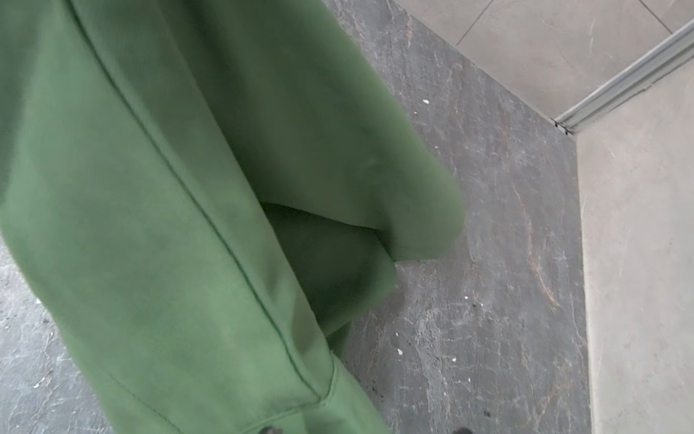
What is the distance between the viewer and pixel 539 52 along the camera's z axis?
0.629 meters

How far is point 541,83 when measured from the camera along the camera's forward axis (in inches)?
26.19

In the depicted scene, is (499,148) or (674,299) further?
(499,148)

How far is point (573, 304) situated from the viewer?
1.522 ft

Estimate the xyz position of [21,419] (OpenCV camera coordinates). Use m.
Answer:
(-0.203, 0.120, 0.222)

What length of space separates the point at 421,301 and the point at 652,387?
11.97 inches

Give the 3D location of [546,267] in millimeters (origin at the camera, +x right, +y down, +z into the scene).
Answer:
(287, 68, 470)

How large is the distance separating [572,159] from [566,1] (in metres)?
0.238

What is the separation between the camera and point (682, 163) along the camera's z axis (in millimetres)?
464

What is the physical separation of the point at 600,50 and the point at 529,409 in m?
0.580

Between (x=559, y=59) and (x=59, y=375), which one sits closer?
(x=59, y=375)

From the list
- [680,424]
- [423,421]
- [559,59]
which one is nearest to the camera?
[423,421]

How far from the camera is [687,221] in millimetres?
423

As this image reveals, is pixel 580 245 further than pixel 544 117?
No

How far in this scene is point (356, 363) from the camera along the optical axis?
31.4 centimetres

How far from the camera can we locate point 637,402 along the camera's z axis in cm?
38.0

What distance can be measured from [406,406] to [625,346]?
0.329 meters

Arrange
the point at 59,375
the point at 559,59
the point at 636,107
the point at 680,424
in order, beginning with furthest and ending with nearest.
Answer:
the point at 559,59 → the point at 636,107 → the point at 680,424 → the point at 59,375

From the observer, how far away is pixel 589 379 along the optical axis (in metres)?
0.422

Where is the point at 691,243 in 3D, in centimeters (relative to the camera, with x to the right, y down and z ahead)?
(44.0, 3.1, 40.7)

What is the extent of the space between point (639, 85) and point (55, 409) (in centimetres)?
85.6

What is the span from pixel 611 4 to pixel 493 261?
449 millimetres

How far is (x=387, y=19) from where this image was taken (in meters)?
0.532
